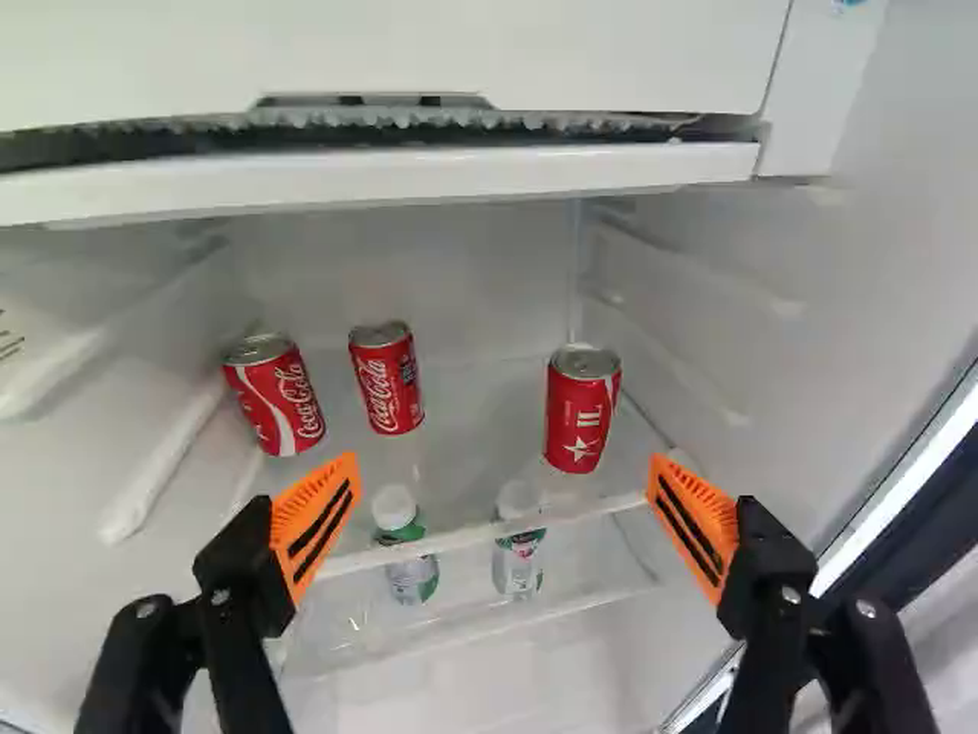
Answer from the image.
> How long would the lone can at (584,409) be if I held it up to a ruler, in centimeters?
11.1
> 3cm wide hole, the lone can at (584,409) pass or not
no
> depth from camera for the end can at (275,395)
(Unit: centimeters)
30.5
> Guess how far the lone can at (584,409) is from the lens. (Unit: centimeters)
27.9
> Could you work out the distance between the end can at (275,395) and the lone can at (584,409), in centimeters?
25.4
